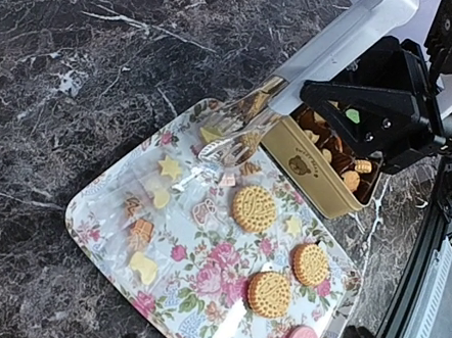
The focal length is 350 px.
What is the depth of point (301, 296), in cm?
36.0
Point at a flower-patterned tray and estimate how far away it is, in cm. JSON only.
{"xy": [193, 301], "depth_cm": 29.1}
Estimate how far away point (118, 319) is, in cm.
25.2
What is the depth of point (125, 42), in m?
0.35
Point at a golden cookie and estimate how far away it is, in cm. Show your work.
Pixel: (253, 206)
Opposite edges: (254, 186), (254, 232)
Apparent span = 232 - 186 = 46 px
True span: about 4.8 cm
Depth = focal length * true span / apparent span = 350 * 4.8 / 46 = 36.5 cm
